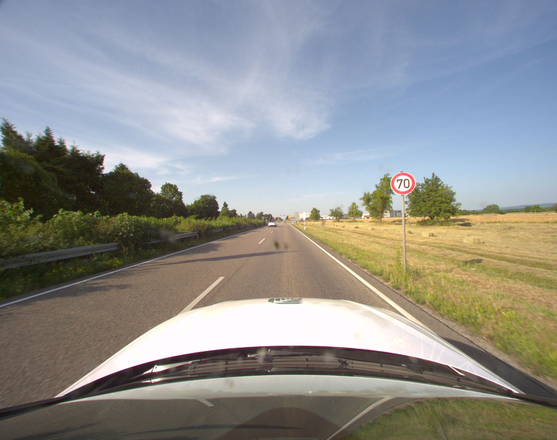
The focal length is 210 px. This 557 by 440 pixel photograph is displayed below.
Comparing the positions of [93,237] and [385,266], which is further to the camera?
[93,237]

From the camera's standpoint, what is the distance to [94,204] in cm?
3035

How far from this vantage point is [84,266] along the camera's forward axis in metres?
6.14

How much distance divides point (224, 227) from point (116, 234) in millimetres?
13907

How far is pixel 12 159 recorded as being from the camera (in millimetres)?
18695

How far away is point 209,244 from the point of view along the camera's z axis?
543 inches

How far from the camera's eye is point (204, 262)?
7.66 m

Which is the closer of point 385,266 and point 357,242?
point 385,266

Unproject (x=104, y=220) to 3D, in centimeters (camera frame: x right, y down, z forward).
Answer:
(-729, 8, 853)

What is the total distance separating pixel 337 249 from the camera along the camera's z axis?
1017cm

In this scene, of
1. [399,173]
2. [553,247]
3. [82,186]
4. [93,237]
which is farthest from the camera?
[82,186]

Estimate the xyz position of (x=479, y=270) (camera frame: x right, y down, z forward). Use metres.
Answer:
(6.61, 1.72, 6.99)

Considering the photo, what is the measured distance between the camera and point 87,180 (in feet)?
99.7

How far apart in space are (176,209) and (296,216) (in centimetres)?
3557

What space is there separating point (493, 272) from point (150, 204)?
47112mm

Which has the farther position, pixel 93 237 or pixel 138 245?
pixel 138 245

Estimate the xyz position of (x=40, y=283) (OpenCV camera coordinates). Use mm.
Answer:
(-5956, 1578, 5133)

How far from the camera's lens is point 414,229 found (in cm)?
2660

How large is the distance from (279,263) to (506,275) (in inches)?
279

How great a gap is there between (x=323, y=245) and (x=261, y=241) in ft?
15.4

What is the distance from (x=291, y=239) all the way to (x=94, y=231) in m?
11.3

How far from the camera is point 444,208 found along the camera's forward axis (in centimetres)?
2765

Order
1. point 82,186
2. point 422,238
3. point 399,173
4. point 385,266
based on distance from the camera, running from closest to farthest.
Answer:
1. point 399,173
2. point 385,266
3. point 422,238
4. point 82,186
